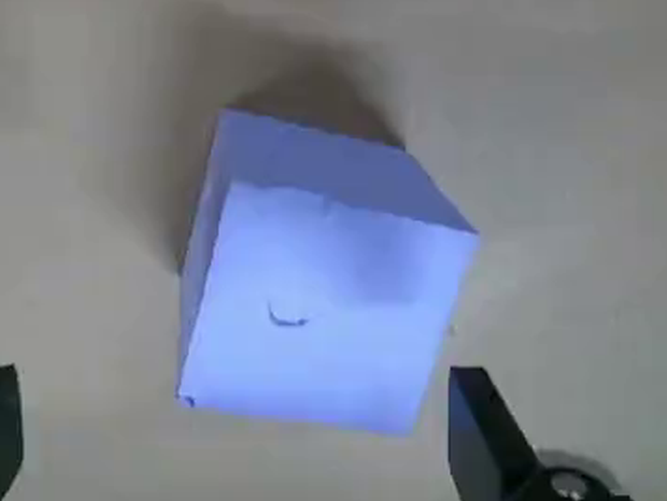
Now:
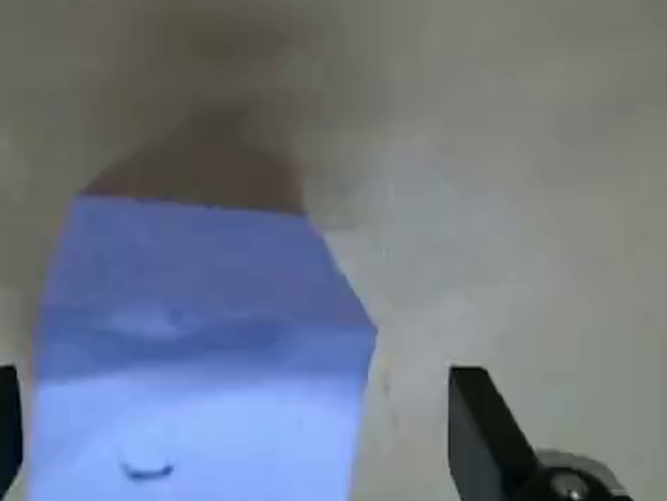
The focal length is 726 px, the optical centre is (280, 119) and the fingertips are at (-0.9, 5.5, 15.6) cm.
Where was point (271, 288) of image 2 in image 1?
[393, 199]
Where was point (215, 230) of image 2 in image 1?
[333, 153]
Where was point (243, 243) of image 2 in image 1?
[359, 165]
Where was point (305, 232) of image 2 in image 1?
[407, 160]
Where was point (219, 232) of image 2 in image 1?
[337, 155]
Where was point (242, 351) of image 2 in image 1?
[365, 237]
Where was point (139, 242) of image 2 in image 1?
[281, 146]
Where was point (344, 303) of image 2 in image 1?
[448, 213]
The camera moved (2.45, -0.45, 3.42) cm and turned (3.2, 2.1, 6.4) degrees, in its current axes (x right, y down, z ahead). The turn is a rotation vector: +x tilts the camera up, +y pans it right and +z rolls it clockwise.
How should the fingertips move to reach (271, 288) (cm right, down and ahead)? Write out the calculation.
Match in image 1: (393, 199)
Lens distortion: small
With the camera's turn undone = (393, 199) rotated by (-3.2, -2.1, -6.4) degrees = (377, 228)
Parallax in x = 377 - 271 = 106 px
Pixels from centre = 377 - 280 = 97 px
Depth = (focal length * move right - pixels from centre * move ahead) / parallax = (726 * 2.45 - 97 * 3.42) / 106 = (1778.7 - 331.74) / 106 = 1446.96 / 106 = 13.7 cm
Right of the camera = (x - centre x) * depth / focal length = (271 - 280) * 13.7 / 726 = -0.2 cm
Down from the camera = (y - centre y) * depth / focal length = (288 - 119) * 13.7 / 726 = 3.2 cm
Offset = (right, down, depth) - fingertips = (-0.2, 3.2, 13.7) - (-0.9, 5.5, 15.6) = (0.7, -2.3, -1.9) cm
Would the fingertips close on that exact spot? no
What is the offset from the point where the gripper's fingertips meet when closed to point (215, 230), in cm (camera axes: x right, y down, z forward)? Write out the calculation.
Match in image 1: (333, 153)
Lens distortion: small
With the camera's turn undone = (333, 153) rotated by (-3.2, -2.1, -6.4) degrees = (312, 189)
Parallax in x = 312 - 215 = 97 px
Pixels from centre = 312 - 280 = 32 px
Depth = (focal length * move right - pixels from centre * move ahead) / parallax = (726 * 2.45 - 32 * 3.42) / 97 = (1778.7 - 109.44) / 97 = 1669.26 / 97 = 17.2 cm
Right of the camera = (x - centre x) * depth / focal length = (215 - 280) * 17.2 / 726 = -1.5 cm
Down from the camera = (y - centre y) * depth / focal length = (230 - 119) * 17.2 / 726 = 2.6 cm
Offset = (right, down, depth) - fingertips = (-1.5, 2.6, 17.2) - (-0.9, 5.5, 15.6) = (-0.6, -2.9, 1.6) cm
Would the fingertips close on that exact spot? no
